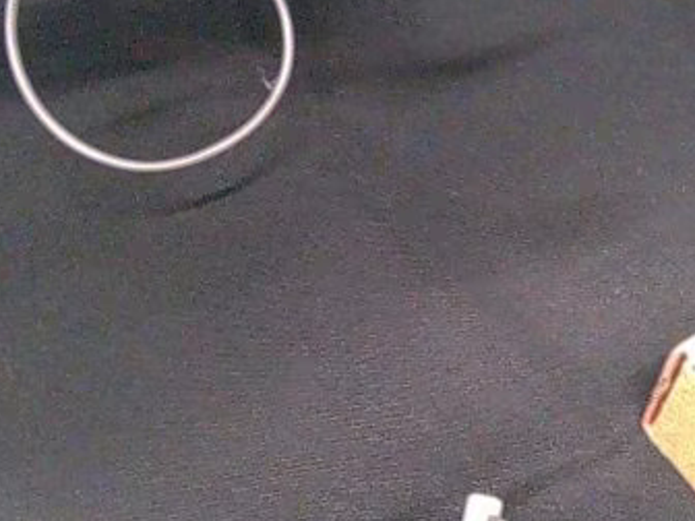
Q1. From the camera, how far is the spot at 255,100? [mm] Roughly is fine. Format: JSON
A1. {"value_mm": 306}

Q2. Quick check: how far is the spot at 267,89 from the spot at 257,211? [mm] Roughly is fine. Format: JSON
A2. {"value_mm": 61}

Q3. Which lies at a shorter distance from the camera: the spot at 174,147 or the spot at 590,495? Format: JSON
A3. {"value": "spot at 590,495"}

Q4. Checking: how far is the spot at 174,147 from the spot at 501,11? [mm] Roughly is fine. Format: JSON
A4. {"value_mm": 146}

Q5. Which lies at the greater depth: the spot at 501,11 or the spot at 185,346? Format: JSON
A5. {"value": "spot at 501,11"}

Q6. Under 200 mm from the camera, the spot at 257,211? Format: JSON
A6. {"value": false}

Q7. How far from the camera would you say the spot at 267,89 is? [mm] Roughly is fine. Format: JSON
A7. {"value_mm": 309}

